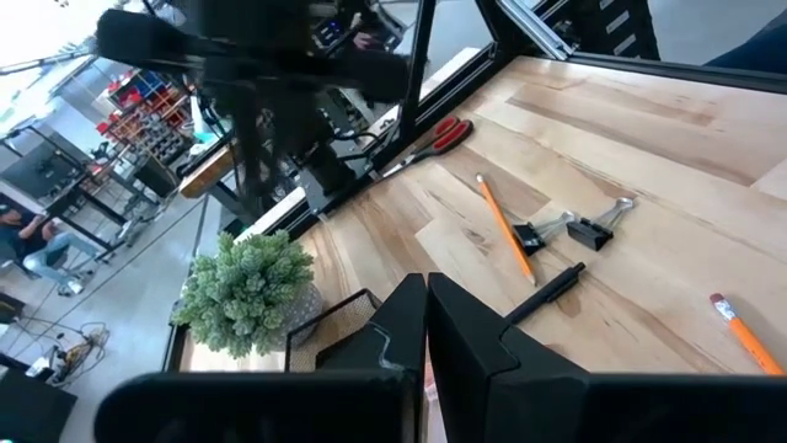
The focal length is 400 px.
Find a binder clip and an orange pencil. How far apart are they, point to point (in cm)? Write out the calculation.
Binder clip: at (534, 235), depth ≈ 37.7 cm
Orange pencil: at (753, 345), depth ≈ 22.7 cm
Gap in the image plane ≈ 9.5 cm
Depth gap = 37.7 − 22.7 = 15.0 cm
Straight-line distance = √(gap in the image plane² + depth gap²) = √(9.5² + 15.0²) = 17.8 cm
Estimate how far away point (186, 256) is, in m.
3.623
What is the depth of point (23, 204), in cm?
422.4
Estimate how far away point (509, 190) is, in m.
0.448
